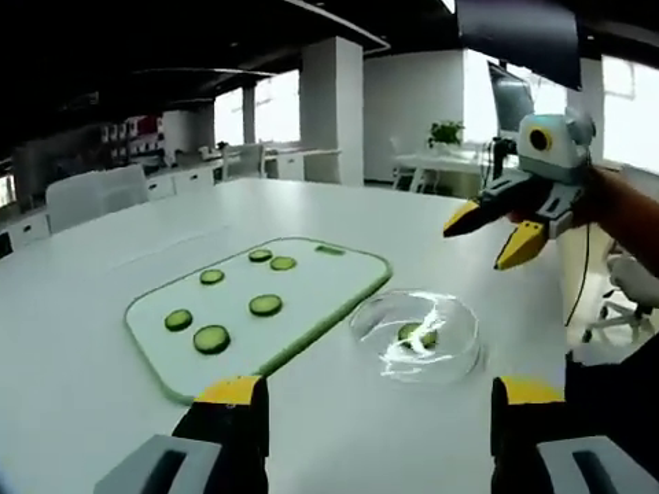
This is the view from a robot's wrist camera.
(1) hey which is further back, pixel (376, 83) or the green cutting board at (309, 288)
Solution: pixel (376, 83)
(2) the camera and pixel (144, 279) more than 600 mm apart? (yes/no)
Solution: no
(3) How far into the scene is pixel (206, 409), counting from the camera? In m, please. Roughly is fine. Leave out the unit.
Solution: 0.08
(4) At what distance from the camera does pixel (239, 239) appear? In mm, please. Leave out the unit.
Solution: 478
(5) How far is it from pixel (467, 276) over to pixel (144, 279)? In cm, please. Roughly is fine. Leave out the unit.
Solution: 42
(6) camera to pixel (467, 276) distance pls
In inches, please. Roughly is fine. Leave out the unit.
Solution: 12
